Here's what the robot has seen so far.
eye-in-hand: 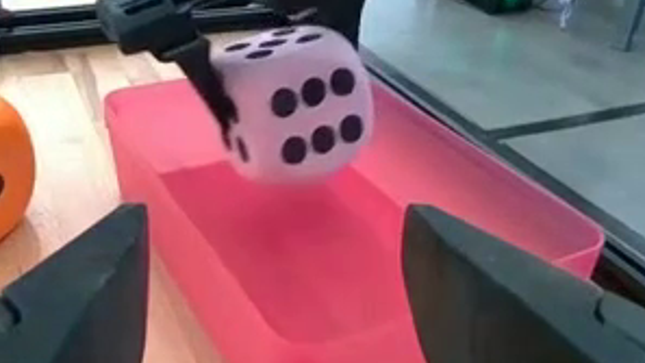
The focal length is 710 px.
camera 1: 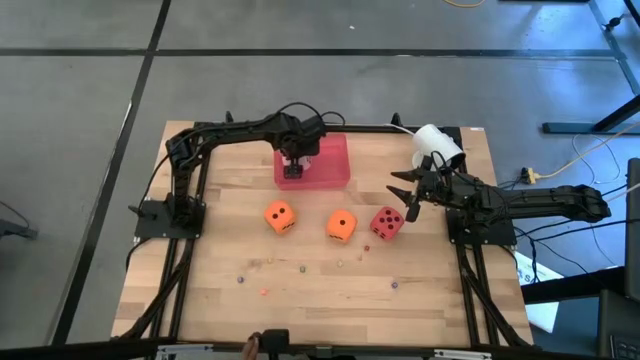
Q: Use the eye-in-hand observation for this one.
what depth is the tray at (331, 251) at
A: It's about 443 millimetres away.
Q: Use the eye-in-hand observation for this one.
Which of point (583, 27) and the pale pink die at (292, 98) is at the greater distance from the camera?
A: Point (583, 27) is further.
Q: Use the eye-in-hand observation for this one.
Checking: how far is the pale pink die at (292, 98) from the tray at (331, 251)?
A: Somewhere around 108 millimetres.
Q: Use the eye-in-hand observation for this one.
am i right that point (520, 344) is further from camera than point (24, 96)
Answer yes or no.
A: no
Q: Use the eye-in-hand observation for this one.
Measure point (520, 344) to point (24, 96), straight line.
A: I'd say 576 millimetres.
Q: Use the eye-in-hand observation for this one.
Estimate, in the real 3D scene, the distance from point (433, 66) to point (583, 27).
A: Roughly 985 millimetres in a straight line.
